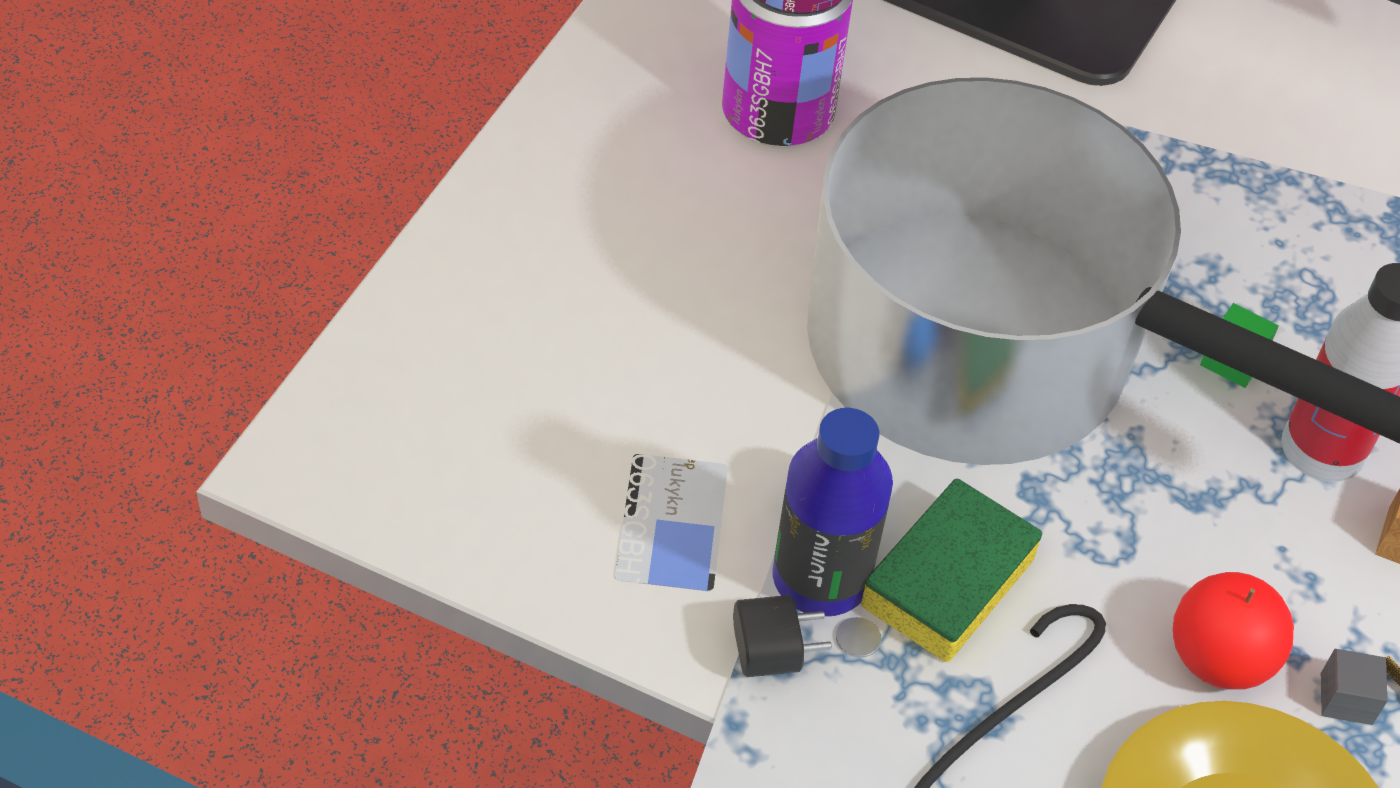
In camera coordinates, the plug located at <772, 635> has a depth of 1.09 metres.
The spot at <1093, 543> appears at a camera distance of 1.17 metres.
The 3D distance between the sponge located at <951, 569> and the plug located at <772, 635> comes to 0.11 metres.
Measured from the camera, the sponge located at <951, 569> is 1.12 metres away.
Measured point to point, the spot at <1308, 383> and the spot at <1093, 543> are 0.16 metres apart.
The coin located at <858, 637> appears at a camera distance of 1.12 metres.
